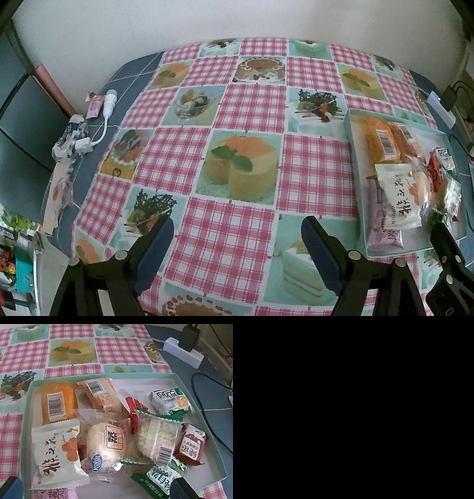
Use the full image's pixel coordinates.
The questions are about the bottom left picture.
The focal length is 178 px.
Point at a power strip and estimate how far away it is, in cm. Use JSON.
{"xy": [184, 353], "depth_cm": 40.8}
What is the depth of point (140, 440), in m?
0.20
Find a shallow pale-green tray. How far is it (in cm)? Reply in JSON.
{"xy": [211, 449], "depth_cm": 25.0}
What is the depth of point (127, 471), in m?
0.22
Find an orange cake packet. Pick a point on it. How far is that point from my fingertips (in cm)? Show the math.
Where the fingertips would meet: pixel (96, 474), depth ~ 12.9 cm
Orange cake packet: pixel (59, 402), depth ~ 25.7 cm
Forward = object depth - fingertip depth = 25.7 - 12.9 = 12.8 cm
Right of the fingertips ~ -5.4 cm
Down from the fingertips ~ -7.1 cm
Distance = sqrt(forward**2 + right**2 + down**2) = sqrt(12.8**2 + (-5.4)**2 + (-7.1)**2) = 15.6 cm
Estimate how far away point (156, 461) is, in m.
0.19
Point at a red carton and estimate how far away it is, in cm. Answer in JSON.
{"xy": [191, 445], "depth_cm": 24.2}
